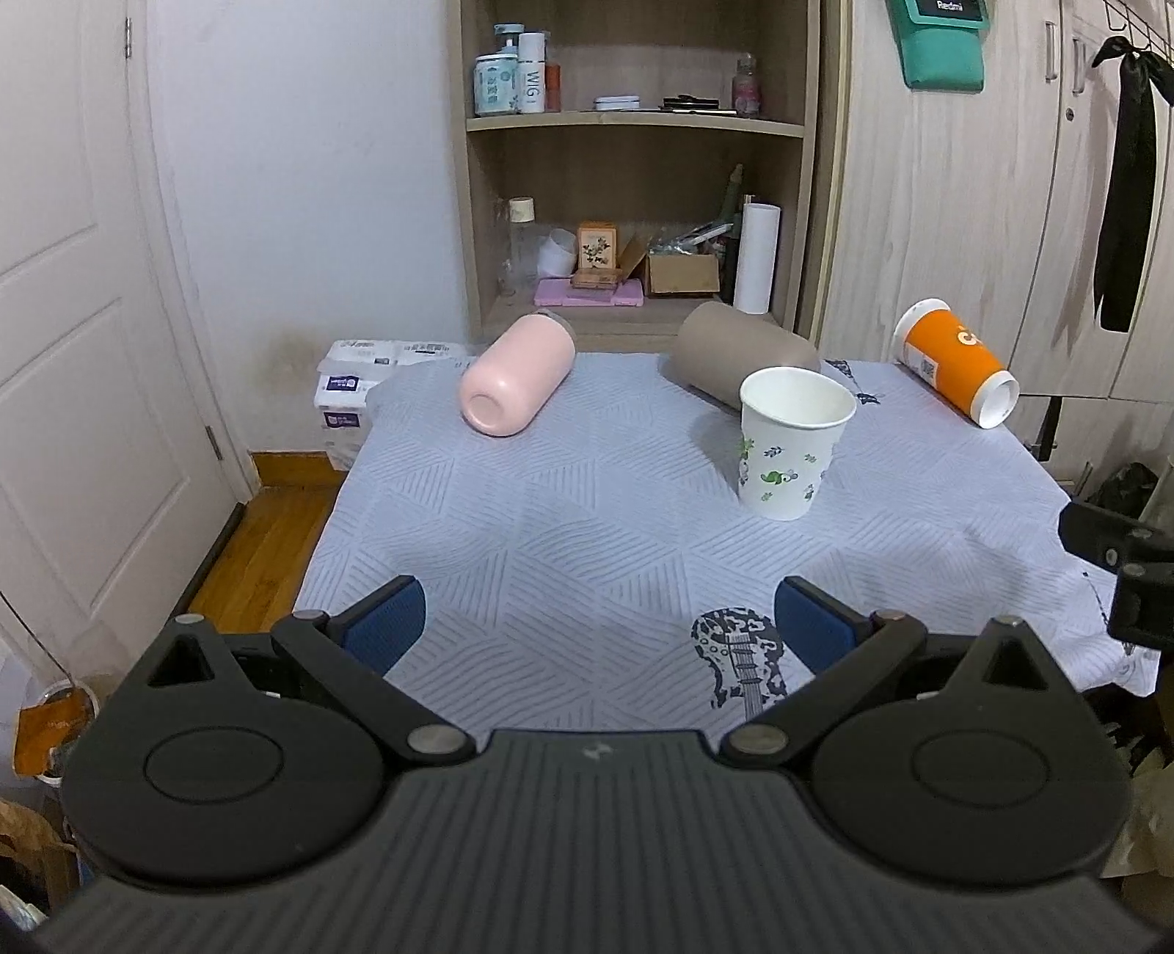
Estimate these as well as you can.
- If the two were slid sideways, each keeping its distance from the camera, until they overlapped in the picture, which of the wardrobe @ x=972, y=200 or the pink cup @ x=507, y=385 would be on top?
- The pink cup
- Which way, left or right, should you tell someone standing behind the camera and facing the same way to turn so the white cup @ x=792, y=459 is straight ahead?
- Right
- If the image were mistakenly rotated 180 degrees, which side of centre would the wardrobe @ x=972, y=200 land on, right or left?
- Left
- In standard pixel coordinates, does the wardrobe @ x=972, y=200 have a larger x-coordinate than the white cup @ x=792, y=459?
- Yes
